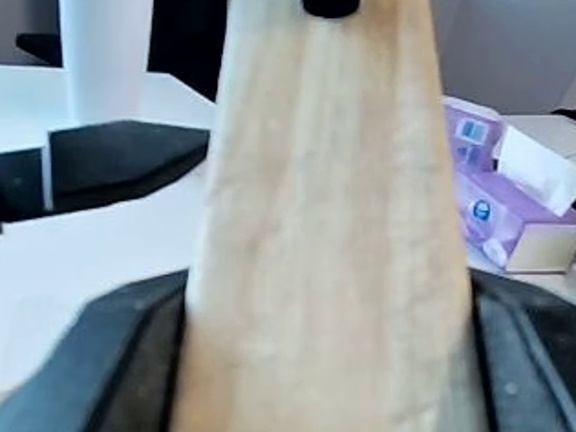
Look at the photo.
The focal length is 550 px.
Q: Along the viewing direction, how far away is point (333, 35)? Roughly is fine. Tell me briefly.
A: That's 4 inches.
Q: Out of point (245, 99) and point (163, 378), which is closer in? Tell me briefly.
A: Point (163, 378) is in front.
Q: Estimate depth: point (319, 427). Roughly is fine. Tell me briefly.
A: I'd say 3 inches.
Q: Give the depth of point (145, 323) relative to the camera. Roughly is fine. Tell me briefly.
A: About 3 inches from the camera.
Q: Let me know whether point (260, 429) is farther from the camera than 4.4 inches. Write 1 for yes and 0 for no.
A: 0
Q: Please tell me the depth of point (364, 204) as seen from the camera. Roughly is fine. Tell me briefly.
A: Maybe 3 inches.
Q: How far is point (245, 99) to point (163, 378)? Roughly is fine. Tell me briefly.
A: roughly 2 inches
